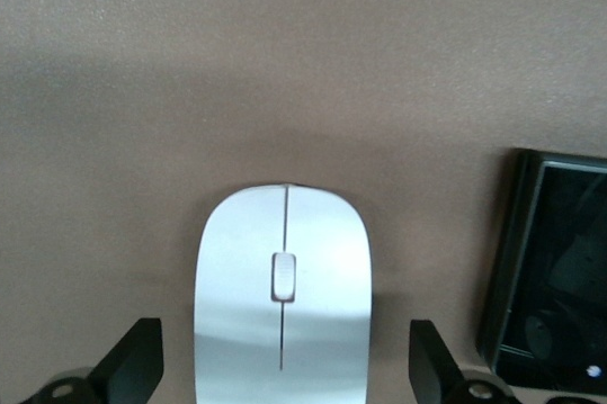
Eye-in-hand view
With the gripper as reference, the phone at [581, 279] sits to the right.
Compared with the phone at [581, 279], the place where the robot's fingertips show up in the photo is lower.
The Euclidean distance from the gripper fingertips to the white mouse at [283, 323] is 0.03 metres.
